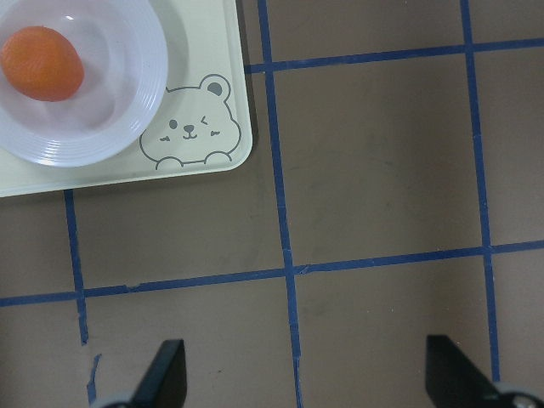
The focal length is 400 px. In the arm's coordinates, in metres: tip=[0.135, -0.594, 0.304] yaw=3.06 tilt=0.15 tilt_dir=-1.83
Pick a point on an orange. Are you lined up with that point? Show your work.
Orange: pixel (40, 63)
Where the gripper would land: (278, 261)
Error right in the image ≈ -0.231 m
Error up in the image ≈ 0.207 m
Image right, in the arm's axes = (cos(yaw), sin(yaw)) = (cos(3.06), sin(3.06)) = (-0.997, 0.082)
Image up, in the arm's axes = (-sin(yaw), cos(yaw)) = (-0.082, -0.997)
Move = error right · image right + error up · image up = -0.231 · (-0.997, 0.082) + 0.207 · (-0.082, -0.997) = (0.213, -0.225) m
Target = tip + move = (0.135, -0.594) + (0.213, -0.225) = (0.348, -0.819) m
Distance to move = √(0.213² + (-0.225)²) = 0.310 m
Lined up (within 0.02 m)? 0.310 ≥ 0.02, so no
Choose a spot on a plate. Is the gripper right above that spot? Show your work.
Plate: pixel (116, 36)
Where the gripper would land: (278, 261)
Error right in the image ≈ -0.180 m
Error up in the image ≈ 0.261 m
Image right, in the arm's axes = (cos(yaw), sin(yaw)) = (cos(3.06), sin(3.06)) = (-0.997, 0.082)
Image up, in the arm's axes = (-sin(yaw), cos(yaw)) = (-0.082, -0.997)
Move = error right · image right + error up · image up = -0.180 · (-0.997, 0.082) + 0.261 · (-0.082, -0.997) = (0.158, -0.275) m
Target = tip + move = (0.135, -0.594) + (0.158, -0.275) = (0.293, -0.869) m
Distance to move = √(0.158² + (-0.275)²) = 0.317 m
Lined up (within 0.02 m)? 0.317 ≥ 0.02, so no
